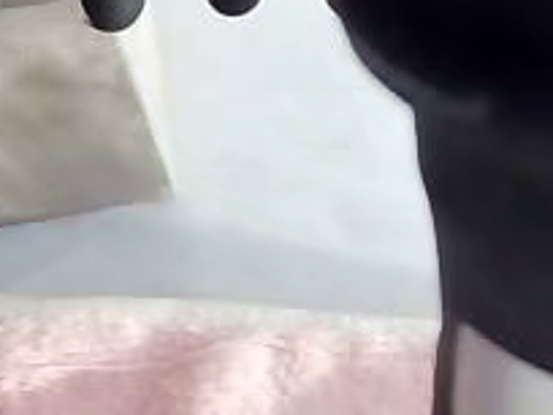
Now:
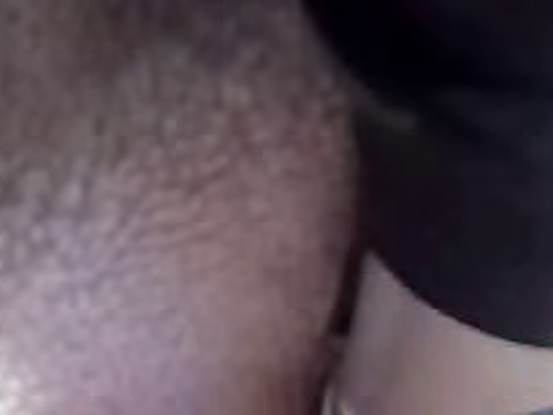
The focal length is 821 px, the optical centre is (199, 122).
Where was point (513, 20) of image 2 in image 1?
on the gripper
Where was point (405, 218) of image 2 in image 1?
on the gripper
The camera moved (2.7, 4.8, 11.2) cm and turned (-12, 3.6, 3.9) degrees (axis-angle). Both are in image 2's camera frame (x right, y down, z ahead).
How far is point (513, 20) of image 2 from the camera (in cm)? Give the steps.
Match in image 1: it moves with the camera, so can't triangulate
Estimated depth ≈ 7.5 cm
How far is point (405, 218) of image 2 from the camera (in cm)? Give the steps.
Match in image 1: it moves with the camera, so can't triangulate
Estimated depth ≈ 9.1 cm
